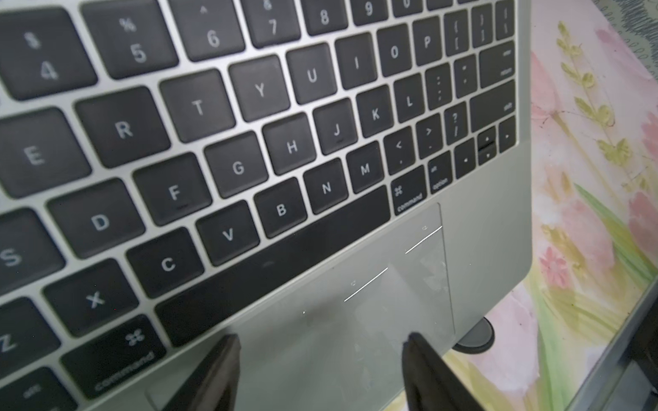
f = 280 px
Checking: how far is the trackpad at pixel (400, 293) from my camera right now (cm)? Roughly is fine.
about 14 centimetres

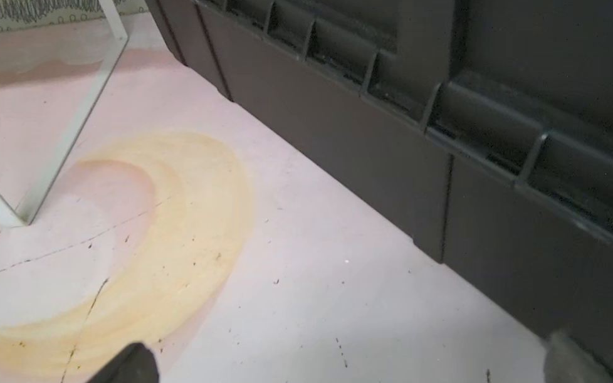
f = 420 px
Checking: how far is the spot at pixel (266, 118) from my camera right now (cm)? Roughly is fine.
about 28 centimetres

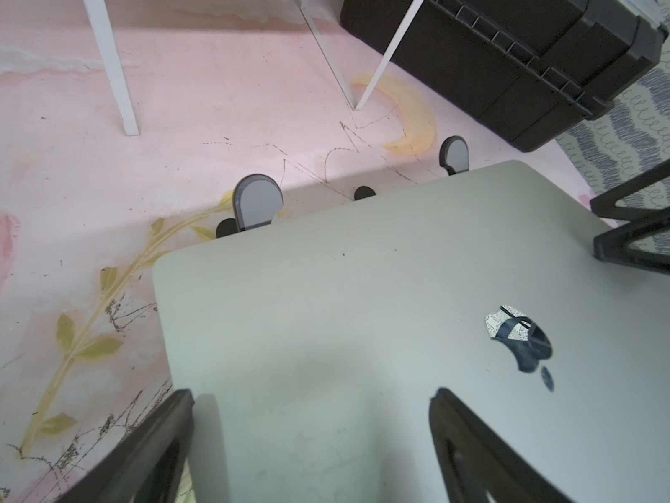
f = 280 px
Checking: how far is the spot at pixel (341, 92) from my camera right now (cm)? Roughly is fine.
about 40 centimetres

